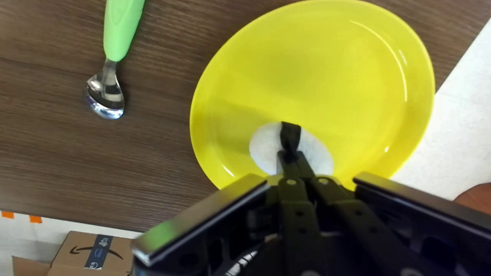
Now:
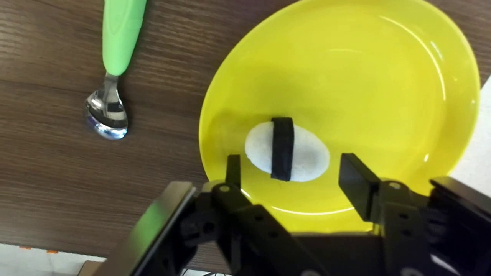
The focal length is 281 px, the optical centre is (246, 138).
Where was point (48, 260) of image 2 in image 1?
[31, 230]
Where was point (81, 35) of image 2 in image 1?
[82, 21]
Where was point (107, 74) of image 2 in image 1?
[107, 60]
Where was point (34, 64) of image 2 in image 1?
[36, 45]
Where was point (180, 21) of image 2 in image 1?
[176, 14]
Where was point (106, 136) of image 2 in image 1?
[102, 115]
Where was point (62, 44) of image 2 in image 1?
[64, 28]
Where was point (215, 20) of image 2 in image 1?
[209, 15]
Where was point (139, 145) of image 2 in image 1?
[133, 125]
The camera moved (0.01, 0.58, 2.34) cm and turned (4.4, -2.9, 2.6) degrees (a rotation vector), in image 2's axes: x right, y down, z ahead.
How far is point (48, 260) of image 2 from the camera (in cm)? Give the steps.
In image 1: (31, 230)
Lens distortion: small
With the camera's turn undone = (31, 230) rotated by (-4.4, 2.9, -2.6) degrees = (52, 260)
Disparity in x = 52 - 48 = 4 px, too small to triangulate
Estimated depth ≈ 114.9 cm
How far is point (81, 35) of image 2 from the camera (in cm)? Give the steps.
In image 1: (82, 21)
Lens distortion: small
With the camera's turn undone = (82, 21) rotated by (-4.4, 2.9, -2.6) degrees = (100, 55)
Disparity in y = 55 - 35 = 20 px
Pixels from centre = 55 - 138 = -83 px
Depth = (focal length × move down - pixels from centre × move ahead) / disparity = (281 × 0.58 - (-83) × 2.34) / 20 = (162.98 - (-194.22)) / 20 = 357.2 / 20 = 17.9 cm
